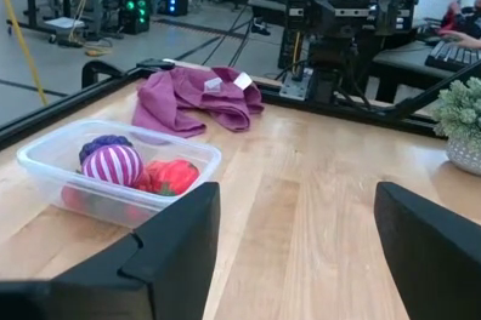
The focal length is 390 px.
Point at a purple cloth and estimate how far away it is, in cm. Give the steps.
Position in the image: (171, 93)
Edge pixels: (139, 100), (262, 103)
Size in the image = sqrt((262 - 139)**2 + (103 - 100)**2) = 123 px
Real size ~ 21.1 cm
Depth = focal length * real size / size in the image = 390 * 21.1 / 123 = 66.9 cm
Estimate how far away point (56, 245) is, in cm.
33.4
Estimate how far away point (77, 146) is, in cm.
42.7
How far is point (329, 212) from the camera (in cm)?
44.8
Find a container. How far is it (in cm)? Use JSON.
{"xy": [112, 203], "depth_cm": 34.4}
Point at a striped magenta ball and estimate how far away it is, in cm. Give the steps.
Position in the image: (112, 165)
Edge pixels: (88, 156), (142, 170)
Size in the image = sqrt((142 - 88)**2 + (170 - 156)**2) = 56 px
Real size ~ 4.9 cm
Depth = focal length * real size / size in the image = 390 * 4.9 / 56 = 34.1 cm
